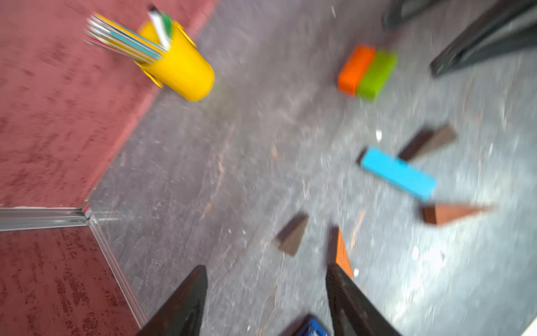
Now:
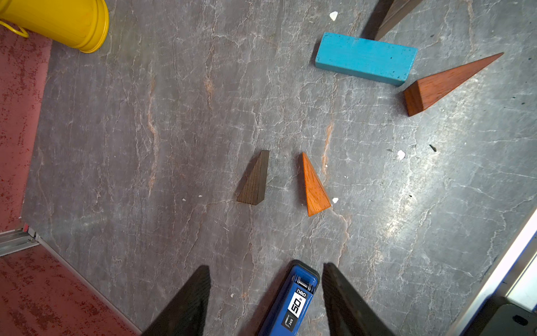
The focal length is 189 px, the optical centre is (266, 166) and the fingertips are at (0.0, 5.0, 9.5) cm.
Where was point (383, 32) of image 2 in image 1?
[414, 160]
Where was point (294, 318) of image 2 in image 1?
out of view
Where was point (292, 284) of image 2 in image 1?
[308, 334]
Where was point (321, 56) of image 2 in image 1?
[365, 160]
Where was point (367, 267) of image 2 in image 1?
out of view
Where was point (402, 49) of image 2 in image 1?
[427, 177]
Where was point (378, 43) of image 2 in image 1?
[410, 166]
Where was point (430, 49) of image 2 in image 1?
[447, 181]
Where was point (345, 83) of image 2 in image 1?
[379, 184]
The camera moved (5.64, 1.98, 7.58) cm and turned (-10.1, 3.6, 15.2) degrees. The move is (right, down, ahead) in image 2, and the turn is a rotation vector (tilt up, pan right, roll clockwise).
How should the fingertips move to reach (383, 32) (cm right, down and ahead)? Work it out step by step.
In image 1: (414, 160)
Lens distortion: small, but non-square pixels can throw off triangulation
Estimated depth ≈ 18.4 cm
Right of the camera ≈ 11.4 cm
Down from the camera ≈ -12.2 cm
From the fingertips = (right, down, depth) - fingertips = (11.4, -12.2, 18.4) - (0.0, 5.0, 9.5) = (11.4, -17.2, 8.9) cm
Between the fingers? no
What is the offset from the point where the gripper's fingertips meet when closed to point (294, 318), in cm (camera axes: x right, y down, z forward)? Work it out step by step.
In image 1: out of view, so can't triangulate
Estimated depth ≈ 19.6 cm
Right of the camera ≈ 3.0 cm
Down from the camera ≈ 14.8 cm
From the fingertips = (right, down, depth) - fingertips = (3.0, 14.8, 19.6) - (0.0, 5.0, 9.5) = (3.0, 9.8, 10.1) cm
Between the fingers? no
